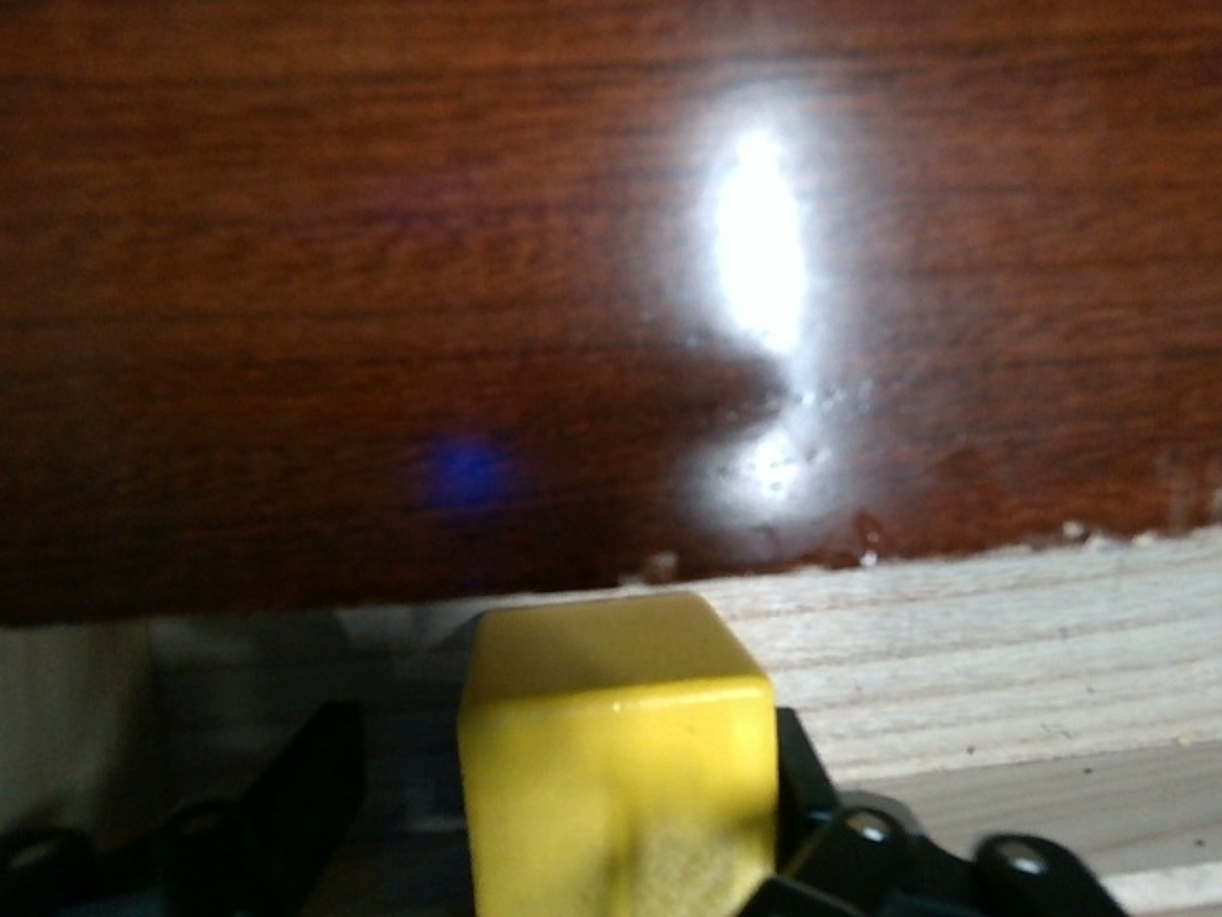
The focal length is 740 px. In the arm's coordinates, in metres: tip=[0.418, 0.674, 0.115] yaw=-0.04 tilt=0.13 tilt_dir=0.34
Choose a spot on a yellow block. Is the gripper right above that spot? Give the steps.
Yellow block: at (617, 721)
Where the gripper would land: (567, 730)
Error right in the image ≈ 0.006 m
Error up in the image ≈ 0.020 m
Image right, in the arm's axes = (cos(yaw), sin(yaw)) = (cos(-0.04), sin(-0.04)) = (0.999, -0.040)
Image up, in the arm's axes = (-sin(yaw), cos(yaw)) = (0.040, 0.999)
Move = error right * image right + error up * image up = 0.006 * (0.999, -0.040) + 0.020 * (0.040, 0.999) = (0.007, 0.020) m
New position = tip + move = (0.418, 0.674) + (0.007, 0.020) = (0.425, 0.694) m
Length of the move = sqrt(0.007^2 + 0.020^2) = 0.021 m
Lined up (within 0.02 m)? 0.021 >= 0.02, so no
